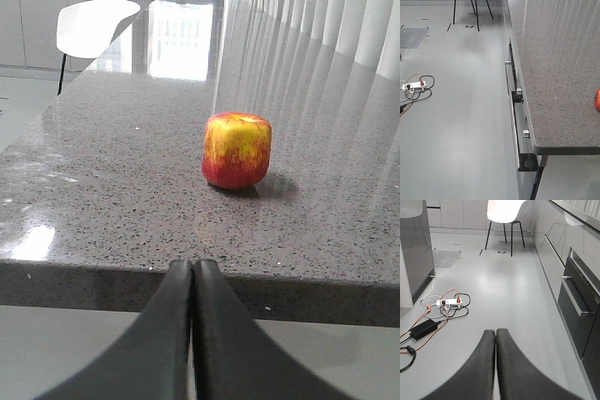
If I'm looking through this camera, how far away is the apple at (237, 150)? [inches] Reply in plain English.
The depth is 14.2 in.
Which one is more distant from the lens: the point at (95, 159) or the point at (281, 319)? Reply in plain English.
The more distant is the point at (95, 159).
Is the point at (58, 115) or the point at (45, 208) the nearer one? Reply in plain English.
The point at (45, 208) is nearer.
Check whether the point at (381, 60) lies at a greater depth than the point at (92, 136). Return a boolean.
true
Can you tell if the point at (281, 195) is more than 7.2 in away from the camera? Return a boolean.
true
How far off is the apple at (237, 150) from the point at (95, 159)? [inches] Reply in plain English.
roughly 6.1 in
